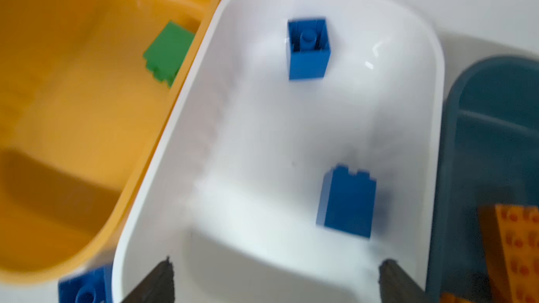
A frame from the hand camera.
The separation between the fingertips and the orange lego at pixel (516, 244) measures 0.19m.
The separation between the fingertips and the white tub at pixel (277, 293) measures 0.12m.
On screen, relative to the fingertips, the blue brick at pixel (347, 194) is higher.
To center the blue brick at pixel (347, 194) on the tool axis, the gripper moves 0.05m right and 0.04m down.
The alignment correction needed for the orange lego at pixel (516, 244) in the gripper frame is 0.17m right and 0.06m down.
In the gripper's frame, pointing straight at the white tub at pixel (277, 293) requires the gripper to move down.
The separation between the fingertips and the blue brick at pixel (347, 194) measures 0.10m.
